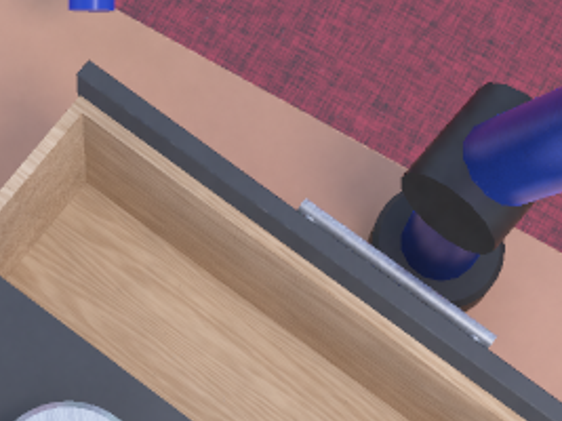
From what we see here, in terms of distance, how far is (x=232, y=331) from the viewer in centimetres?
108.4

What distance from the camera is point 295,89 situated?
1.943m

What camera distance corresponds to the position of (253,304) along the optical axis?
3.569 ft

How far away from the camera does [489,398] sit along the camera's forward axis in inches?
37.70

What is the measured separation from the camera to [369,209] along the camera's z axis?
3.704 feet

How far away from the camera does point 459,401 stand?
0.976 m

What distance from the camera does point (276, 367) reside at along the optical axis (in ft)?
3.540

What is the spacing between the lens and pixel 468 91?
1.962 m

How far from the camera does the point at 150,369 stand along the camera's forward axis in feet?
3.512
